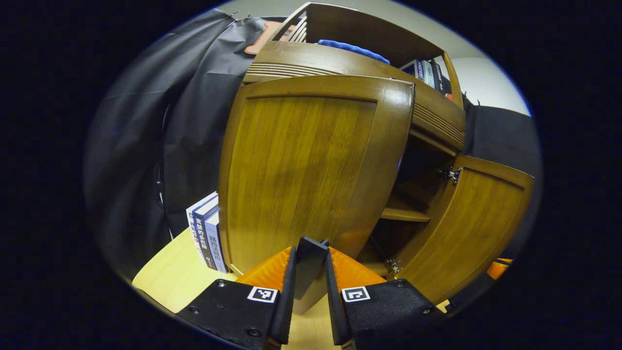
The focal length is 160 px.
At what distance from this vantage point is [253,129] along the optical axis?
7.95 inches

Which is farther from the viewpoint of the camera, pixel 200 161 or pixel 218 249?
pixel 200 161

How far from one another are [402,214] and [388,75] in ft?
1.172

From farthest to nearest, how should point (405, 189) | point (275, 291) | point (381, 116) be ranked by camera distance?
point (405, 189) > point (381, 116) > point (275, 291)

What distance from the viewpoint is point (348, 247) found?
0.141m

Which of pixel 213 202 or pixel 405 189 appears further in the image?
pixel 405 189

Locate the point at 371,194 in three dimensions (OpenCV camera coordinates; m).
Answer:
(0.051, 0.017, 0.125)

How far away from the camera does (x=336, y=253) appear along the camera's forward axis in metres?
0.118

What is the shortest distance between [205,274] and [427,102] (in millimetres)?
821

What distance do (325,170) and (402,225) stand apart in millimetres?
469

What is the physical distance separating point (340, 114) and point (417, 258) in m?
0.467

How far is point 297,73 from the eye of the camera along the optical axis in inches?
8.62

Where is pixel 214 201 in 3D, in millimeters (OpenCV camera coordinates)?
(-284, 83, 389)

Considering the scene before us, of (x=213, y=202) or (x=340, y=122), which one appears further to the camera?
(x=213, y=202)

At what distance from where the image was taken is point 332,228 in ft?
0.485

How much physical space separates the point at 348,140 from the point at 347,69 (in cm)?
21.2

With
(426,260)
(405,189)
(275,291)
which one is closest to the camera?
(275,291)

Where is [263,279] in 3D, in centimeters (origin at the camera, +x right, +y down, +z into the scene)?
(-3.1, 7.6, 7.7)

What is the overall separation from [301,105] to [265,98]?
7.0cm

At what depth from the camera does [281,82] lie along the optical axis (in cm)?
16.3

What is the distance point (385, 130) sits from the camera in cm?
11.1

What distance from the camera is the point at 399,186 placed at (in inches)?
20.84

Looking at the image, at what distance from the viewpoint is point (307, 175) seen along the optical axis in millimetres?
158
